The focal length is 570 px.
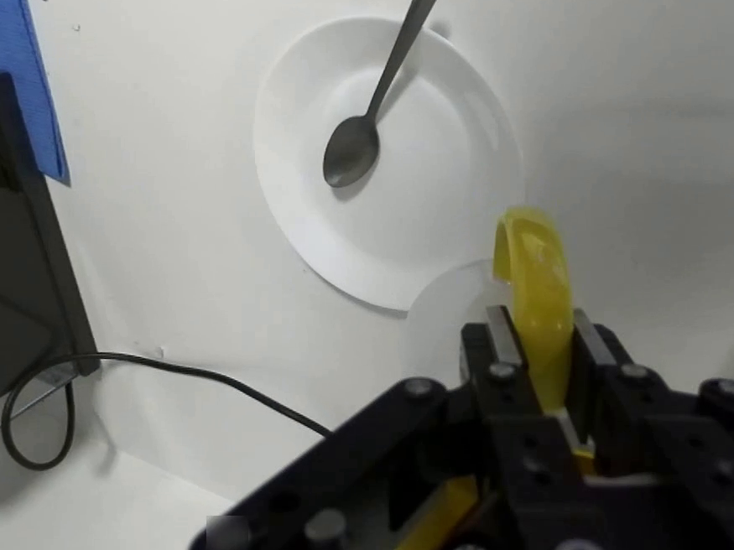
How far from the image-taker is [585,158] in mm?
308

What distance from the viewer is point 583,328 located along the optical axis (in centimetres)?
15.0

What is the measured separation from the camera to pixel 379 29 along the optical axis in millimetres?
318

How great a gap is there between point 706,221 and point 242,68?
0.303m

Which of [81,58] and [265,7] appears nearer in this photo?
[265,7]

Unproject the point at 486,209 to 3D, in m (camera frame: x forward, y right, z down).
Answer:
(0.344, 0.073, -0.040)

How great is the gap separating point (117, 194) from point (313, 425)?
0.851ft

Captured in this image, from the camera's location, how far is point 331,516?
9.0 cm

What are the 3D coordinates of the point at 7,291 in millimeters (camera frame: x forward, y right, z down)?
(544, -318, 15)

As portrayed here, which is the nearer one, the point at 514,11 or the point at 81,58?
the point at 514,11

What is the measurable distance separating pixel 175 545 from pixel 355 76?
0.527 metres

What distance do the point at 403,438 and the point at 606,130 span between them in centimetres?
25.0

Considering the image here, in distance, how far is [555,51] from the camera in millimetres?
292

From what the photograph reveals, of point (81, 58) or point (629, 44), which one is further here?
point (81, 58)

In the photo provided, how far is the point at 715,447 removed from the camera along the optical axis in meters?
0.091

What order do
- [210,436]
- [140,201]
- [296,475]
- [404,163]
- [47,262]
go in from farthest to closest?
[210,436] > [47,262] > [140,201] > [404,163] > [296,475]

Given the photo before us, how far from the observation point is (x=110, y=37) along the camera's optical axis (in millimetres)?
435

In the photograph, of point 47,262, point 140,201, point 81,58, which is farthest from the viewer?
point 47,262

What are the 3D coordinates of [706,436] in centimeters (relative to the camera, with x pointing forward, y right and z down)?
(9.4, 5.8, 2.8)

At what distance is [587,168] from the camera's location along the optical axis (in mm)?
310

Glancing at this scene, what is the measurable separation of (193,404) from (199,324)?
0.369 feet

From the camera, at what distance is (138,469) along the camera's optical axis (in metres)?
0.710

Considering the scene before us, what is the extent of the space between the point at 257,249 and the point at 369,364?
0.126 metres
